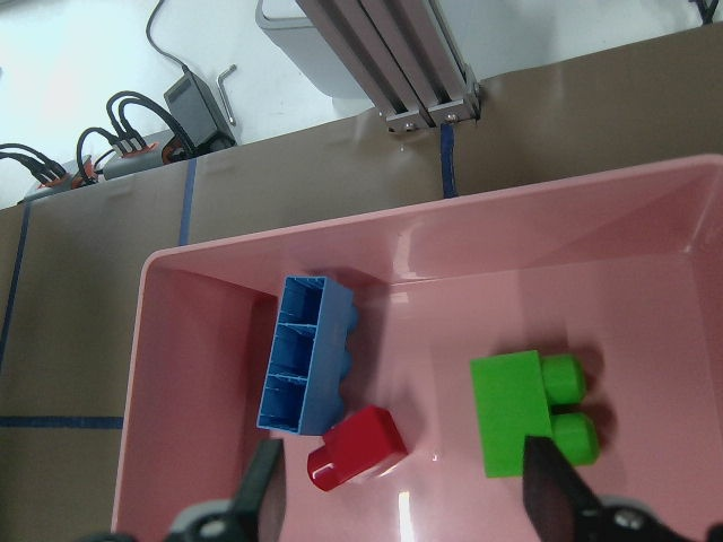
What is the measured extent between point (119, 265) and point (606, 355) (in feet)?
1.407

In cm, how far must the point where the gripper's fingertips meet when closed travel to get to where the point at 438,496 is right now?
18.5

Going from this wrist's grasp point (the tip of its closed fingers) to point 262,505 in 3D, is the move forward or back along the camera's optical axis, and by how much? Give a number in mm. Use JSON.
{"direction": "back", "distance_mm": 32}

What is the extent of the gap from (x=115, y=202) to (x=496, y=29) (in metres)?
0.405

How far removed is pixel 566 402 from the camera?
28.3 centimetres

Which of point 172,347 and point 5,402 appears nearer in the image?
point 172,347

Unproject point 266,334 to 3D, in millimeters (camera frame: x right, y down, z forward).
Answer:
(-75, 49, 405)

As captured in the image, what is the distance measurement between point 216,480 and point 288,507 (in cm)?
5.3

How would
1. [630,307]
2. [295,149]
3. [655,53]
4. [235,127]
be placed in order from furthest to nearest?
[235,127], [295,149], [655,53], [630,307]

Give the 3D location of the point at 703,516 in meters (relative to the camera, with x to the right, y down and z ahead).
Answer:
(0.172, 0.125, 0.264)

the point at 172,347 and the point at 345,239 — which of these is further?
the point at 172,347

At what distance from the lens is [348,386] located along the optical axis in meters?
0.366

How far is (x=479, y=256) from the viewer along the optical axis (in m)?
0.318

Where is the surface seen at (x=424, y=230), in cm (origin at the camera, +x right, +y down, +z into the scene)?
(3.3, -2.2, 28.3)

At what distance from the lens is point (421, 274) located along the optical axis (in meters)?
0.353

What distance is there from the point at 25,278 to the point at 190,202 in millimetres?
233

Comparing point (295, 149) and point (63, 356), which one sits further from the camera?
point (63, 356)

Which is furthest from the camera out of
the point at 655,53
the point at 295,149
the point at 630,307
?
the point at 295,149

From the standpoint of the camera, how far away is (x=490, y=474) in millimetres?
277

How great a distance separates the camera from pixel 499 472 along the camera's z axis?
27.6 centimetres

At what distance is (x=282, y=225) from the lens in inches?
16.96

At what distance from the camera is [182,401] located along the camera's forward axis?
1.129ft

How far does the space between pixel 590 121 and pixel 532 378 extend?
6.93 inches

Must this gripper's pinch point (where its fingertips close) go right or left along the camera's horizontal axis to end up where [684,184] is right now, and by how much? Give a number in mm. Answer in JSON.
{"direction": "right", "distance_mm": 126}

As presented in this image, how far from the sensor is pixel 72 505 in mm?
454

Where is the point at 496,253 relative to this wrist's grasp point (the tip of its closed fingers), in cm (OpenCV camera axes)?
(6.7, -6.8, 15.1)

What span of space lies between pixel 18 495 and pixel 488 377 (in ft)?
1.514
